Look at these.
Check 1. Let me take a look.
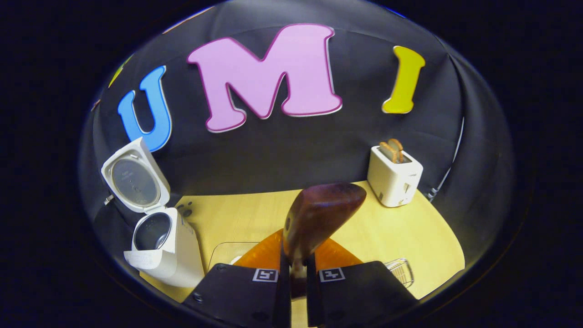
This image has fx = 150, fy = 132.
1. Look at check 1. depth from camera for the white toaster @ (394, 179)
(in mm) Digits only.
351
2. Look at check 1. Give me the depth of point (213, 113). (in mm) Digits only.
317
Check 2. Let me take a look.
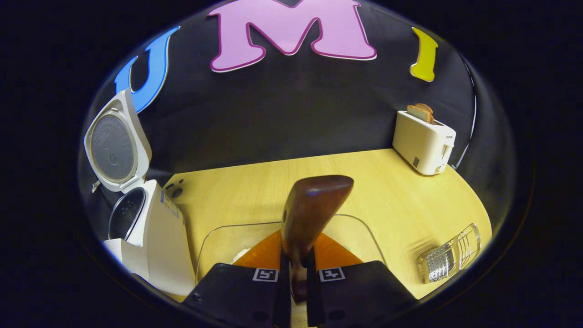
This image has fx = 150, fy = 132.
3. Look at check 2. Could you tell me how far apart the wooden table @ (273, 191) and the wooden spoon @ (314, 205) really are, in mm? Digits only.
304
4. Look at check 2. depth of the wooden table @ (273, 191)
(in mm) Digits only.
360
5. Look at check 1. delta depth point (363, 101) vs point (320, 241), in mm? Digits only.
268
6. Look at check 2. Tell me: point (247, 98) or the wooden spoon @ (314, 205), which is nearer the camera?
wooden spoon @ (314, 205)
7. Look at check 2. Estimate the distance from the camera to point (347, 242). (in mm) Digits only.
214
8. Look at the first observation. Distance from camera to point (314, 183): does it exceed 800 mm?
No
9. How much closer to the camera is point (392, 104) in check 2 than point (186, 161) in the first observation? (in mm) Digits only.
100
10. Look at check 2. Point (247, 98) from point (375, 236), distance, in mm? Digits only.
418
